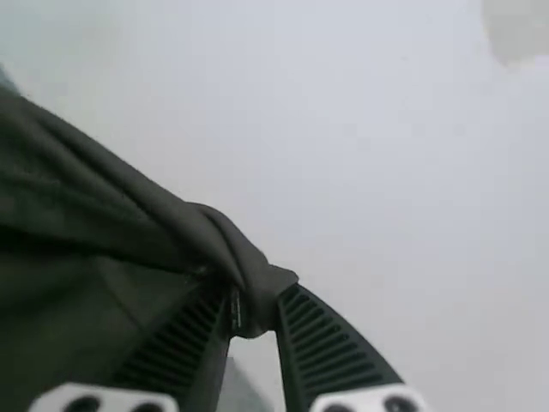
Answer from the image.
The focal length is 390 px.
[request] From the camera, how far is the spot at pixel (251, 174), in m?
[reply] about 0.277 m
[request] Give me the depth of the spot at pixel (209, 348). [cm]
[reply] about 9.4 cm
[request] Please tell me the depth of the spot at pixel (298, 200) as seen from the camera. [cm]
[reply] about 27.3 cm
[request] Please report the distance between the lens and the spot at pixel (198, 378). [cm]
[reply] about 8.5 cm
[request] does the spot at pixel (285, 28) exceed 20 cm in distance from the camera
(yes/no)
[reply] yes
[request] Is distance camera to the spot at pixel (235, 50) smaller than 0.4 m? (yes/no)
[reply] yes
